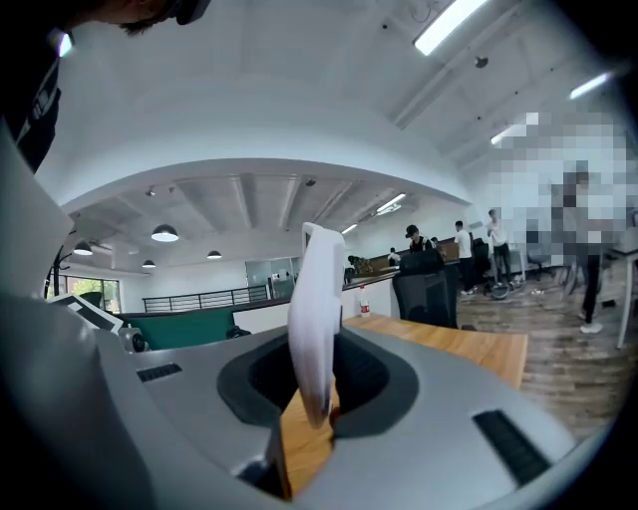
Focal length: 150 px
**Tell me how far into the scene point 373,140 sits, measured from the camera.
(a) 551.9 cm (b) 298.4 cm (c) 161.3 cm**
(c)

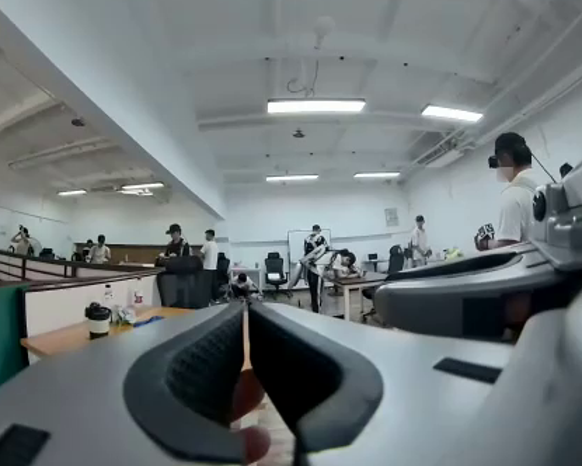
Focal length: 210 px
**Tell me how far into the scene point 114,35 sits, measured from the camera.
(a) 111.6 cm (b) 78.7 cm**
(b)

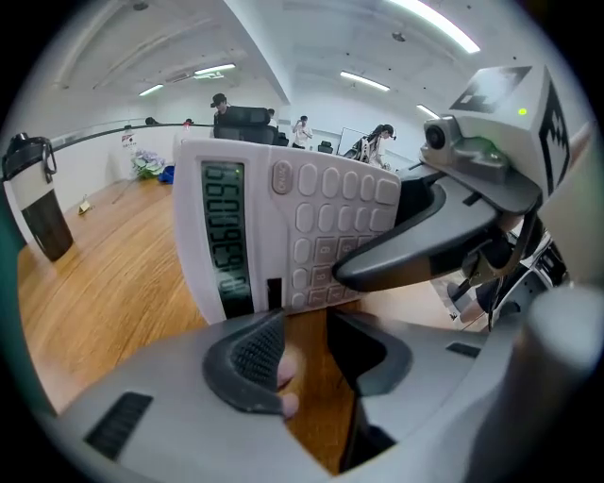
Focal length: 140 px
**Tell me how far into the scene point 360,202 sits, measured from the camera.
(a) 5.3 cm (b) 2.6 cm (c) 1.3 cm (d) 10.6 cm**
(d)

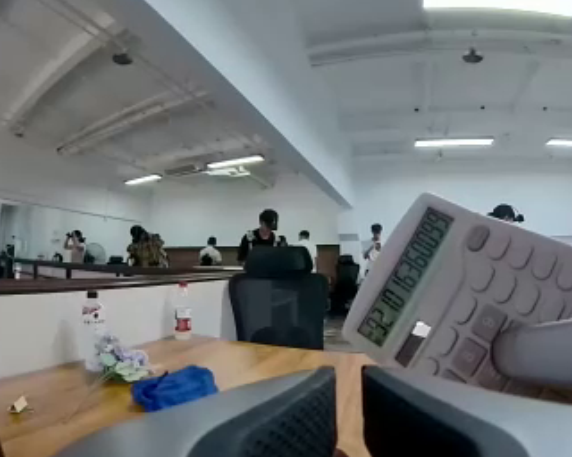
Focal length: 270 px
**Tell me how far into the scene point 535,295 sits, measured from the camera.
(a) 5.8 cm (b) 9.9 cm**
(b)

